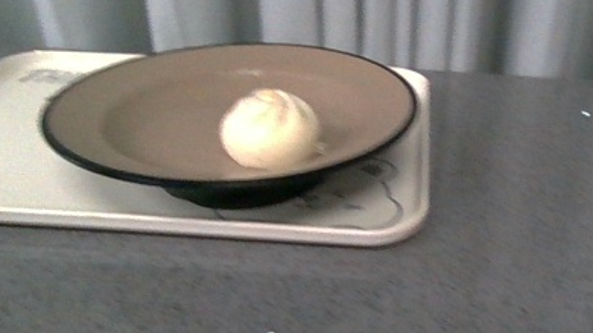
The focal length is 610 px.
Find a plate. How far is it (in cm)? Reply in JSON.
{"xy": [139, 120], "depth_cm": 41.6}
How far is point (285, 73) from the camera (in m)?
0.491
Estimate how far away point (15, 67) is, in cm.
59.5
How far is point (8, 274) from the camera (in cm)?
32.1
